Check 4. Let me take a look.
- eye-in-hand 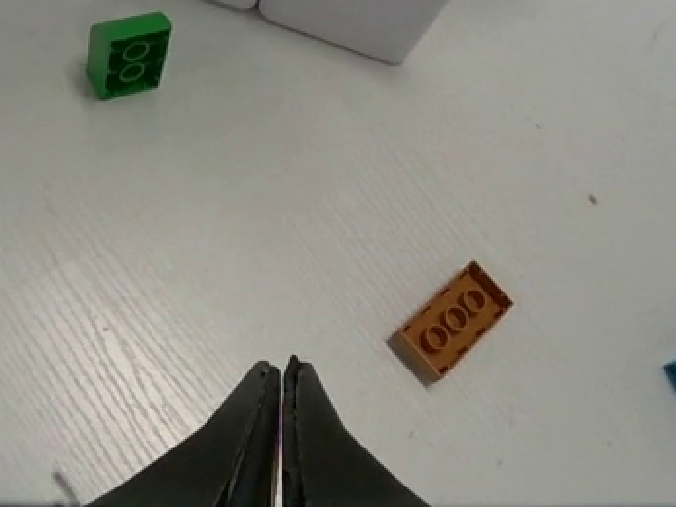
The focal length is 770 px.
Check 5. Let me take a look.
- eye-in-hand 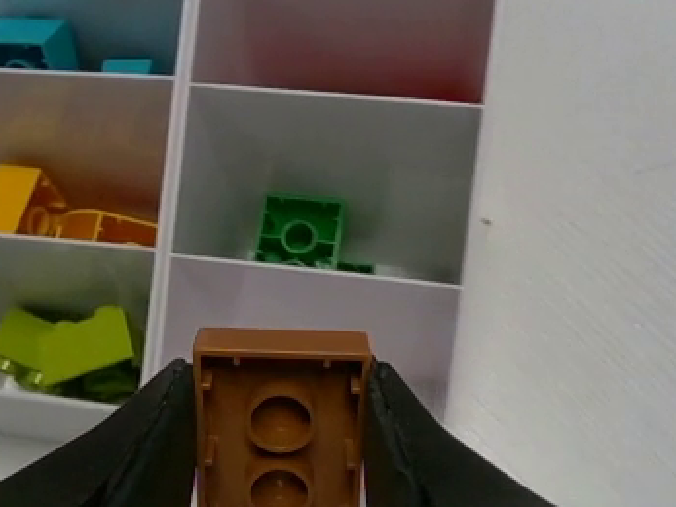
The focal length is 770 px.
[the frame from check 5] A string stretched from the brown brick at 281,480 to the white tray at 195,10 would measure 16.2 cm.
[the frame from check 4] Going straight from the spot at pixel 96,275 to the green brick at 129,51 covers 10.7 cm.
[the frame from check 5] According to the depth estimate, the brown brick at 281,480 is 14.4 cm from the camera.
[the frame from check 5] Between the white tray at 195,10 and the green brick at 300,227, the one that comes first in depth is the white tray.
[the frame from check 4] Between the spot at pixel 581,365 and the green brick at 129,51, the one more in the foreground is the green brick at 129,51.
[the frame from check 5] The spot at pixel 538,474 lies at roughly 29.2 cm from the camera.
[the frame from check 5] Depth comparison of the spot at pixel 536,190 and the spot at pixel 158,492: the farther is the spot at pixel 536,190.
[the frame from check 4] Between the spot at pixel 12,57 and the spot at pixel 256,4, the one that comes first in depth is the spot at pixel 12,57.
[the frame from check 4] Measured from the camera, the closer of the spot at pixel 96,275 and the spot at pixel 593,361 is the spot at pixel 96,275.
